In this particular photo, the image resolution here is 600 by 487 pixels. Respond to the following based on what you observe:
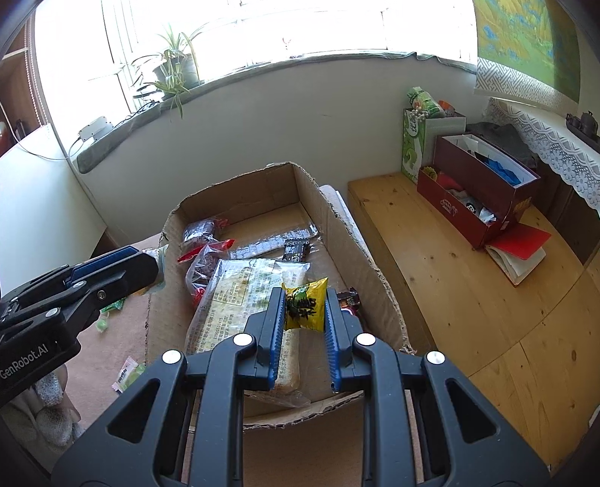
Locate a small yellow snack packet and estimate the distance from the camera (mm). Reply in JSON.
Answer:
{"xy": [305, 306], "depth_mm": 112}

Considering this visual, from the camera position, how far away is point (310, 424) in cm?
13.2

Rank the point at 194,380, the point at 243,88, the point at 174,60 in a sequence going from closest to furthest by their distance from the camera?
the point at 194,380 < the point at 174,60 < the point at 243,88

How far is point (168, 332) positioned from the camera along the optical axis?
163 mm

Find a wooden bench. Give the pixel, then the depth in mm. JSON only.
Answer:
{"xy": [469, 285], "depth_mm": 420}

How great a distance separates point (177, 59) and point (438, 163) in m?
0.786

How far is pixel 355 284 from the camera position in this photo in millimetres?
185

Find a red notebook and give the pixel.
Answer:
(520, 255)

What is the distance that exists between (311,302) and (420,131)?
2.225 ft

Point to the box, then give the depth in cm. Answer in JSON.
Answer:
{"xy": [330, 209], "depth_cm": 20.3}

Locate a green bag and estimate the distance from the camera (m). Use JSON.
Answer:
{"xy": [426, 102], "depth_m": 0.511}

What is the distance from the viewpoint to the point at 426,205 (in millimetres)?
627

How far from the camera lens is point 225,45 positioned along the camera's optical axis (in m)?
0.874

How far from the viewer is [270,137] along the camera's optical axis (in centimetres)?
62.3

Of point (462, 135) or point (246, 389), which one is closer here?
point (246, 389)

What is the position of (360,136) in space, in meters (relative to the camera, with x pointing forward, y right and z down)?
(0.663, 0.193, -0.336)

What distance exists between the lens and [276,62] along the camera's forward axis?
0.476 meters

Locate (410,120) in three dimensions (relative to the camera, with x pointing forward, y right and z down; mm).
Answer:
(592, 343, -379)

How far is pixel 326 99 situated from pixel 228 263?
58.2cm

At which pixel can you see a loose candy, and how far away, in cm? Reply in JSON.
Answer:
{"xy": [128, 374], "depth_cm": 17.1}

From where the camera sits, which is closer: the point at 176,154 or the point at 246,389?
the point at 246,389

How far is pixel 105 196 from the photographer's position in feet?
2.003

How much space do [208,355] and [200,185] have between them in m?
0.705
